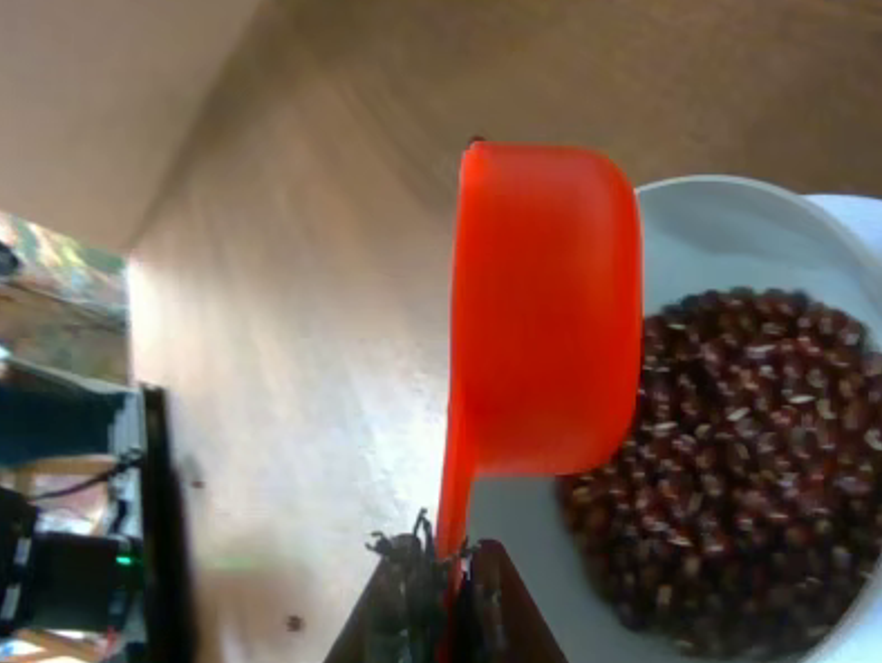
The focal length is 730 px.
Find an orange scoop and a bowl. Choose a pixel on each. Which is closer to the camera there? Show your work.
Orange scoop: pixel (547, 218), depth: about 10.2 cm
Bowl: pixel (730, 231), depth: about 17.8 cm
Comparison: 10.2 < 17.8
Closer to the camera: orange scoop
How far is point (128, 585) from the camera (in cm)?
48.8
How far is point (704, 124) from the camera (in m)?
0.287
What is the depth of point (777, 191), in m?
0.152
